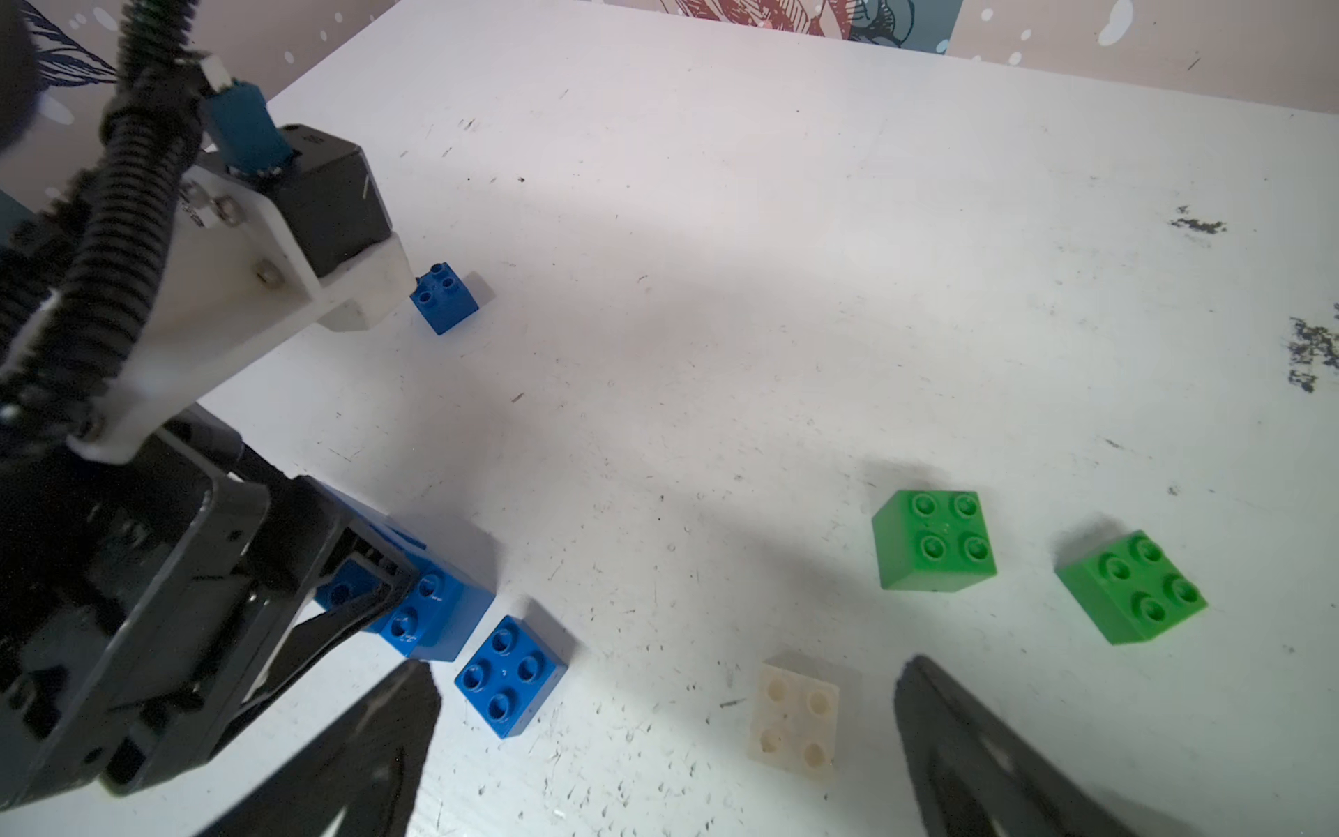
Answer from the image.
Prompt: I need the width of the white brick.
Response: 31 millimetres

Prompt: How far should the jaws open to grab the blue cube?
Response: 35 millimetres

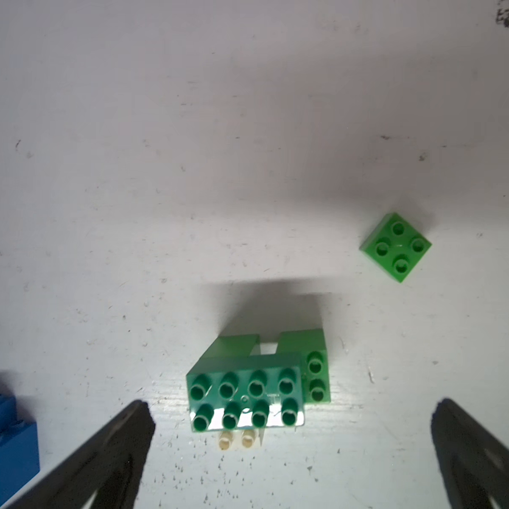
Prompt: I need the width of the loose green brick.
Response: 35 millimetres

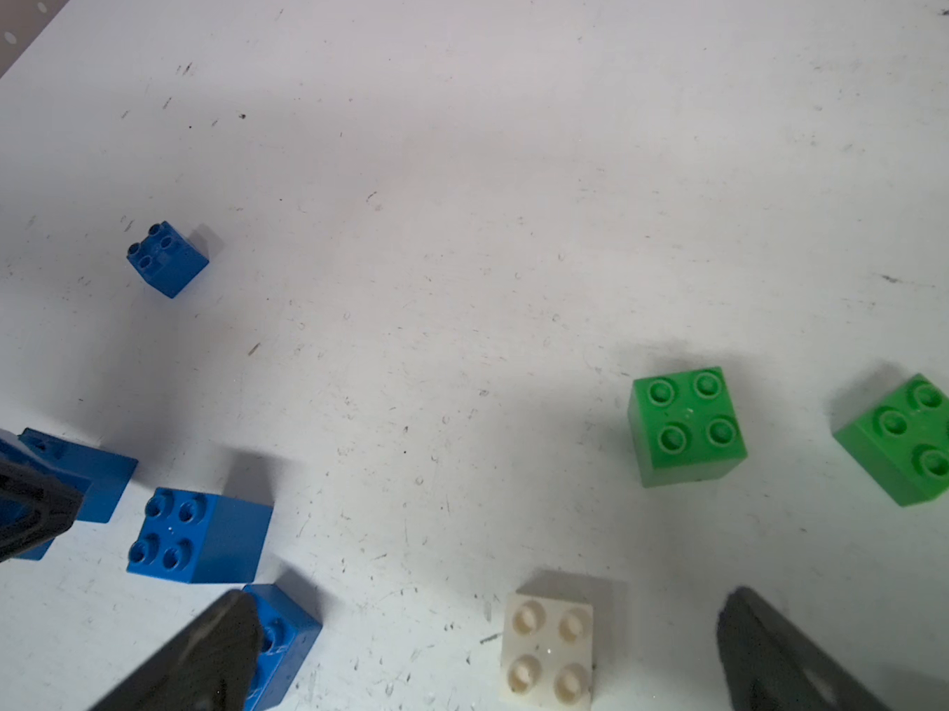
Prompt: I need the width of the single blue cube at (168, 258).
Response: 37 millimetres

